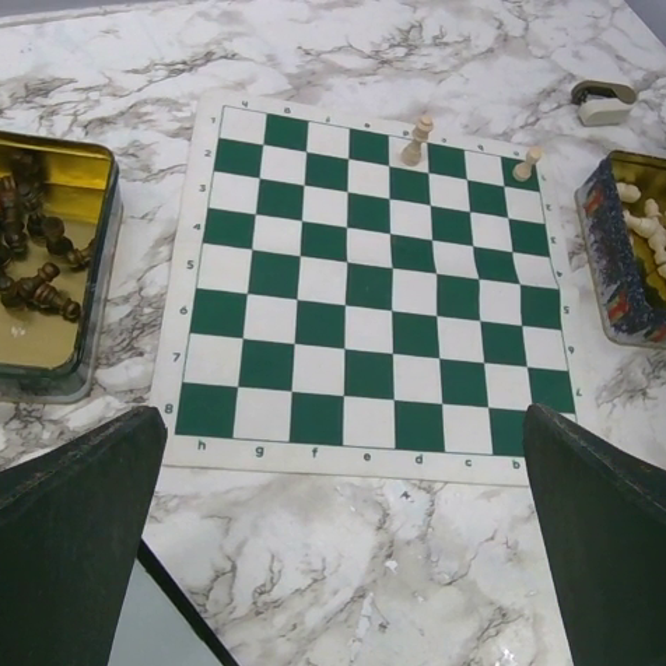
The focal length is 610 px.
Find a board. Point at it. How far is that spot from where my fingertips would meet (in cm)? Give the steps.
Where the fingertips would meet: at (341, 420), depth ≈ 14.9 cm
Board: at (367, 311), depth ≈ 46.9 cm
Ahead = object depth - fingertip depth = 46.9 - 14.9 = 32.0 cm
Right of the fingertips ≈ 0.4 cm
Down from the fingertips ≈ -4.3 cm
Straight-line distance = sqrt(ahead^2 + right^2 + down^2) = sqrt(32.0^2 + 0.4^2 + (-4.3)^2) = 32.3 cm
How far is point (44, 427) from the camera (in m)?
0.375
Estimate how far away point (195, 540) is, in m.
0.369
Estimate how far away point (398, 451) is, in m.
0.426
